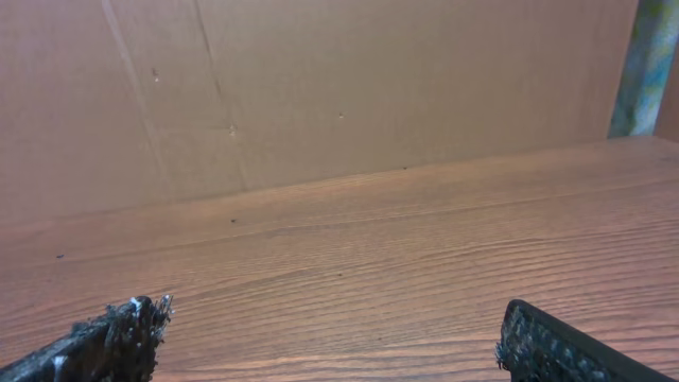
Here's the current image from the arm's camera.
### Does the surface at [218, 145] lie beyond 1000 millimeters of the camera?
No

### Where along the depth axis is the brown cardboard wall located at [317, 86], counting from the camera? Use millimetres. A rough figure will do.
572

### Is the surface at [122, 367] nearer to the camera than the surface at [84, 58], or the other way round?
surface at [122, 367]

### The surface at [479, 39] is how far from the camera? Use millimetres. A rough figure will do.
543

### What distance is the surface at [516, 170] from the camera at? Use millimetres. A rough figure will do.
558

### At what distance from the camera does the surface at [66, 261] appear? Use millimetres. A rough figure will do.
510

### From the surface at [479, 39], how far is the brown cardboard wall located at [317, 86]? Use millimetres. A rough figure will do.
268

